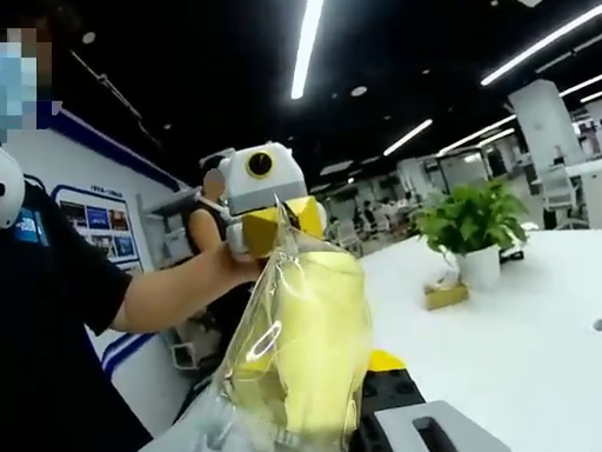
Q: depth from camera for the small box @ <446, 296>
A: 23in.
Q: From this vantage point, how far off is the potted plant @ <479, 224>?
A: 22in.
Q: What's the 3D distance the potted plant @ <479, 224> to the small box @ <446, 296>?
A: 9in.
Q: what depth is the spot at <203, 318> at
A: 69in.
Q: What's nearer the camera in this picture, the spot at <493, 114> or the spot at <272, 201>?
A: The spot at <272, 201>.
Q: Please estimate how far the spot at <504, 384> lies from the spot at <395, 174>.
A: 211in.
